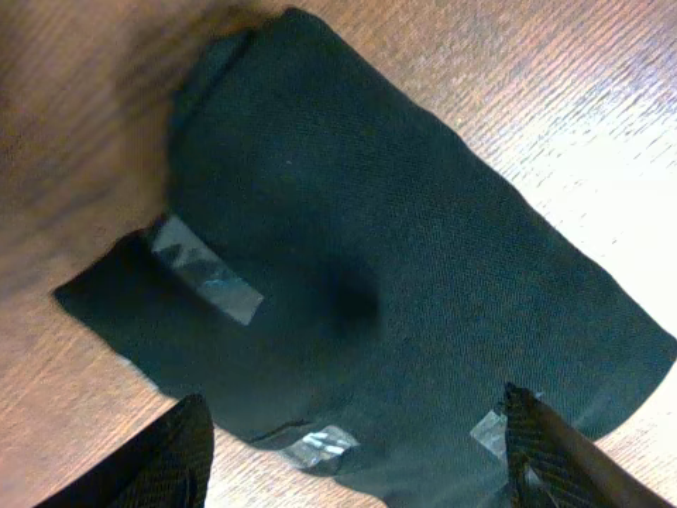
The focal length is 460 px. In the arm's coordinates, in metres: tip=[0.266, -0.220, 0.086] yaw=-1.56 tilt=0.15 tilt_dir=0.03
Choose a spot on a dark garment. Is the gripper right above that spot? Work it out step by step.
Dark garment: at (436, 301)
Where the gripper would land: (338, 318)
Error right in the picture ≈ 0.031 m
Error up in the picture ≈ 0.006 m
Picture right, in the arm's axes = (cos(yaw), sin(yaw)) = (cos(-1.56), sin(-1.56)) = (0.011, -1.000)
Picture up, in the arm's axes = (-sin(yaw), cos(yaw)) = (1.000, 0.011)
Move = error right × picture right + error up × picture up = 0.031 × (0.011, -1.000) + 0.006 × (1.000, 0.011) = (0.006, -0.031) m
Target = tip + move = (0.266, -0.220) + (0.006, -0.031) = (0.272, -0.251) m
Length of the move = √(0.006² + (-0.031)²) = 0.032 m
Lined up (within 0.02 m)? 0.032 ≥ 0.02, so no
